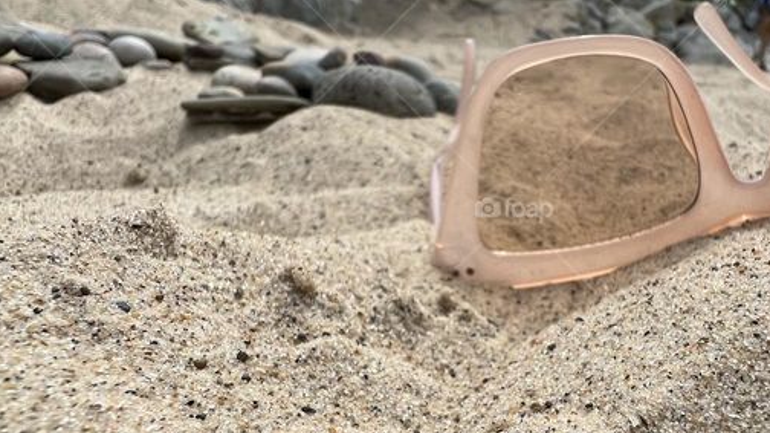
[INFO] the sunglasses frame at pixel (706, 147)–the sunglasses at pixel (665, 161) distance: 1.1cm
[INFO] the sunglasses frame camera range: 17.0cm
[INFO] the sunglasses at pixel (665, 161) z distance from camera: 17.8cm
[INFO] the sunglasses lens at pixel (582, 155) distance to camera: 18.5cm
